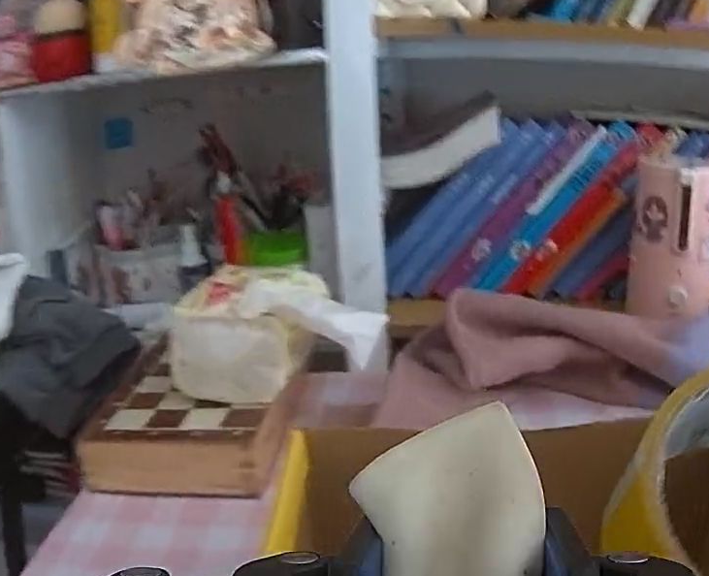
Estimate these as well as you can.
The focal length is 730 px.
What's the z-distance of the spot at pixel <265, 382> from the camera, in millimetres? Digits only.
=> 534
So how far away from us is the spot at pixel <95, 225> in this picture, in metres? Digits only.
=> 0.883
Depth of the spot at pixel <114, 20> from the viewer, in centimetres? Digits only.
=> 65.8
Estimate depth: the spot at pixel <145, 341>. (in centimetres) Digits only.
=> 73.4
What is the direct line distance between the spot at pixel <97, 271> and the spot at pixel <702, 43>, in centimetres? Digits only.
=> 73.1
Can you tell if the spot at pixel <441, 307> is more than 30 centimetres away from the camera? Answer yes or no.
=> yes
